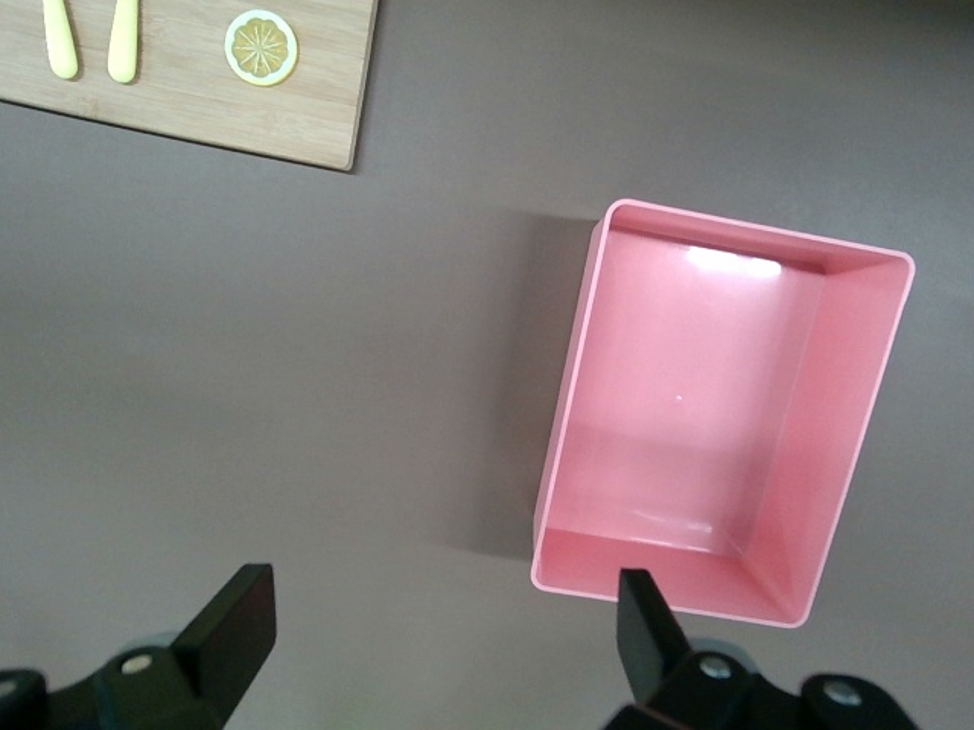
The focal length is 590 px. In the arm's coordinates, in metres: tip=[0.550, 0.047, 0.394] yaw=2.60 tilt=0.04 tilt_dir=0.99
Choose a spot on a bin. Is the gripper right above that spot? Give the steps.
Bin: pixel (563, 426)
Going straight down, the gripper lands at: (475, 364)
Error right in the image ≈ 0.070 m
Error up in the image ≈ -0.035 m
Image right, in the arm's axes = (cos(yaw), sin(yaw)) = (cos(2.60), sin(2.60)) = (-0.857, 0.516)
Image up, in the arm's axes = (-sin(yaw), cos(yaw)) = (-0.516, -0.857)
Move = error right × image right + error up × image up = 0.070 × (-0.857, 0.516) + (-0.035) × (-0.516, -0.857) = (-0.042, 0.066) m
Target = tip + move = (0.550, 0.047) + (-0.042, 0.066) = (0.508, 0.113) m
Distance to move = √((-0.042)² + 0.066²) = 0.078 m
Lined up (within 0.02 m)? 0.078 ≥ 0.02, so no
